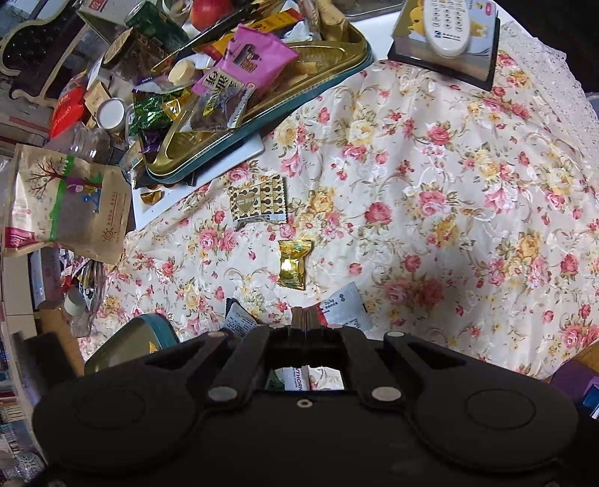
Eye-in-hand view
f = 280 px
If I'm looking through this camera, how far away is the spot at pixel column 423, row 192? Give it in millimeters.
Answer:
249 mm
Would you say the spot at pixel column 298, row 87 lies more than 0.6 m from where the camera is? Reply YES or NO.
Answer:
NO
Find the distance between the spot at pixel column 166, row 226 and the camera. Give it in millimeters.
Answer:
326 mm
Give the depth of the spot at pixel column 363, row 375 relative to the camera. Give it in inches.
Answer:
2.6 in
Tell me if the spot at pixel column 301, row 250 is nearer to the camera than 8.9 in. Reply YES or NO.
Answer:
NO
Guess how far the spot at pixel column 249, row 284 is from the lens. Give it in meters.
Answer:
0.304 m
